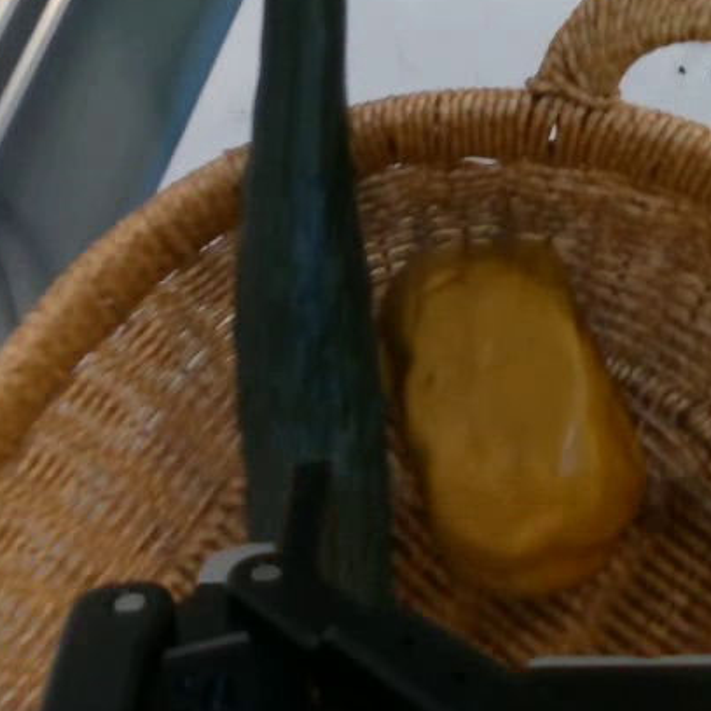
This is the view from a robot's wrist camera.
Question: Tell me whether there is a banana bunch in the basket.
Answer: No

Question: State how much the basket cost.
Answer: Can't tell from the photo

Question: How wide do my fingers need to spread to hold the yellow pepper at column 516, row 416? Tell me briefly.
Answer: It measures about 5.3 cm.

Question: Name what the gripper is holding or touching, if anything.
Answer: Possibly the long dark green object; contact isn't clear

